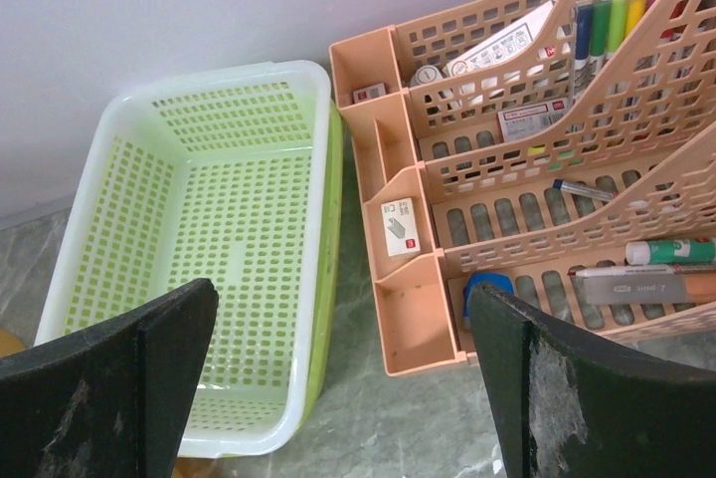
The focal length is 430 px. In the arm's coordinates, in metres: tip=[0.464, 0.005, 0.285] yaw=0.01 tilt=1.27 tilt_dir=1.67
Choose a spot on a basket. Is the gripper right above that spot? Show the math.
Basket: pixel (208, 199)
Where the gripper would land: (430, 366)
Offset right in the image ≈ -0.253 m
Offset up in the image ≈ 0.197 m
Image right, in the arm's axes = (cos(yaw), sin(yaw)) = (cos(0.01), sin(0.01)) = (1.000, 0.010)
Image up, in the arm's axes = (-sin(yaw), cos(yaw)) = (-0.010, 1.000)
Move = offset right × image right + offset up × image up = -0.253 × (1.000, 0.010) + 0.197 × (-0.010, 1.000) = (-0.255, 0.194) m
Goal = tip + move = (0.464, 0.005) + (-0.255, 0.194) = (0.209, 0.199) m
Distance to move = √((-0.255)² + 0.194²) = 0.320 m
Lined up (within 0.02 m)? 0.320 ≥ 0.02, so no
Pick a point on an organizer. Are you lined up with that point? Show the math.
Organizer: pixel (661, 134)
Where the gripper would land: (430, 366)
Offset right in the image ≈ 0.218 m
Offset up in the image ≈ 0.186 m
Image right, in the arm's axes = (cos(yaw), sin(yaw)) = (cos(0.01), sin(0.01)) = (1.000, 0.010)
Image up, in the arm's axes = (-sin(yaw), cos(yaw)) = (-0.010, 1.000)
Move = offset right × image right + offset up × image up = 0.218 × (1.000, 0.010) + 0.186 × (-0.010, 1.000) = (0.216, 0.188) m
Goal = tip + move = (0.464, 0.005) + (0.216, 0.188) = (0.680, 0.193) m
Distance to move = √(0.216² + 0.188²) = 0.286 m
Lined up (within 0.02 m)? 0.286 ≥ 0.02, so no
